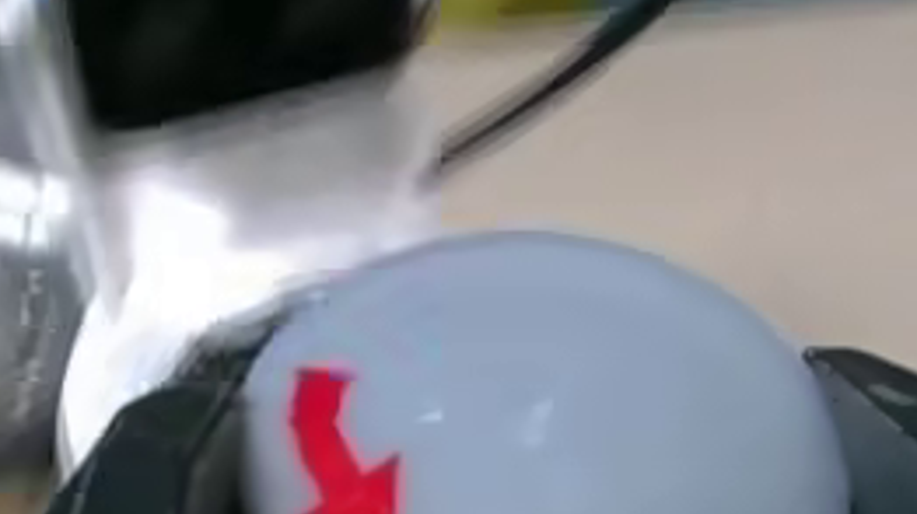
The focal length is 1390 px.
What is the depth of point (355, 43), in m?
0.168
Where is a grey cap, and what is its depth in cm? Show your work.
Pixel: (547, 473)
Edges: (246, 487), (845, 487)
Apparent span = 845 - 246 = 599 px
Real span: about 4.7 cm
Distance = focal length * real span / apparent span = 1390 * 4.7 / 599 = 10.9 cm
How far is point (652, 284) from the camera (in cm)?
12.5
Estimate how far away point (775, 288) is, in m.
0.465
